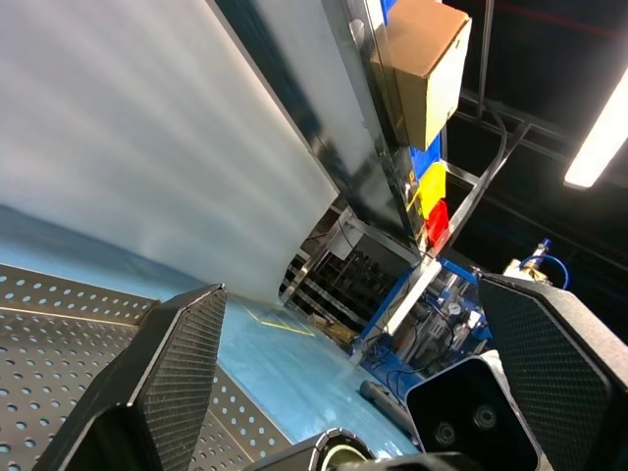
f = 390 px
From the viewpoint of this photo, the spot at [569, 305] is 7.6 centimetres away.
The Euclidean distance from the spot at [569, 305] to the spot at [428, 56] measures 64.0 centimetres.
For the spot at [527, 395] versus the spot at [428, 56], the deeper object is the spot at [428, 56].
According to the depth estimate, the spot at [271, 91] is 82.6 centimetres from the camera.
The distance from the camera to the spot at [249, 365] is 63.3 centimetres.
